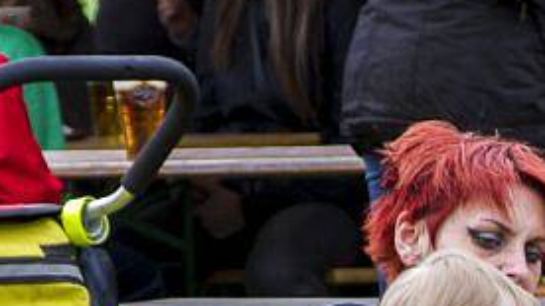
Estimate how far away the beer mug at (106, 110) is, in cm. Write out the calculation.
Endpoints: (101, 83), (109, 139)
Actual size ≈ 20.8 cm
Size in the image = √((109 − 101)² + (139 − 83)²) = 57 px
Focal length ≈ 4970 px
Depth = focal length × actual size ÷ size in the image = 4970 × 20.8 ÷ 57 = 1813.6 cm
